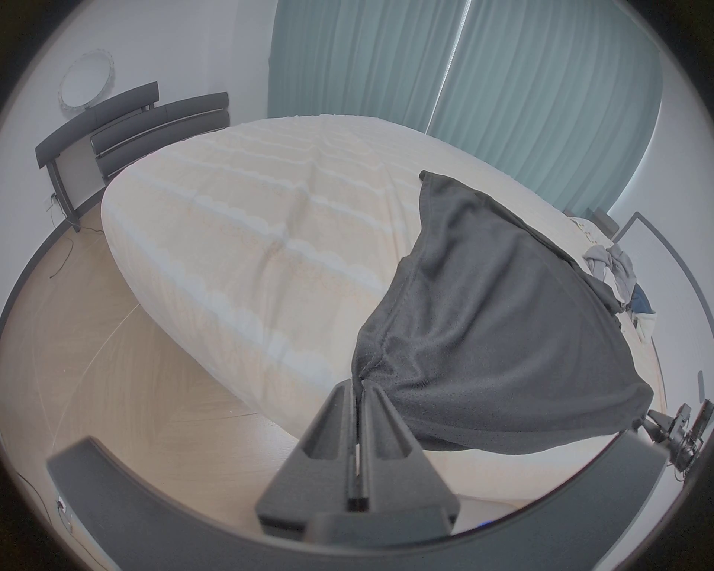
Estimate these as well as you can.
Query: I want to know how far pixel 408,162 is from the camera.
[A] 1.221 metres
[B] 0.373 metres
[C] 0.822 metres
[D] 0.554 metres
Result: [B]
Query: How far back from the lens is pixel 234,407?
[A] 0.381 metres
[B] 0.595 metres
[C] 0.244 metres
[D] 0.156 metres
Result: [A]
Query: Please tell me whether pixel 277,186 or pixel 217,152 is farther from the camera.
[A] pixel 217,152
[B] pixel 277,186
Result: [A]
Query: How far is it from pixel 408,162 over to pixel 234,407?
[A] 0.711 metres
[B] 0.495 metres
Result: [A]
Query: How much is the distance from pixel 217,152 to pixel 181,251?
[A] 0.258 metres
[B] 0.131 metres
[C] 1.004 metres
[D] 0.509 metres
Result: [A]
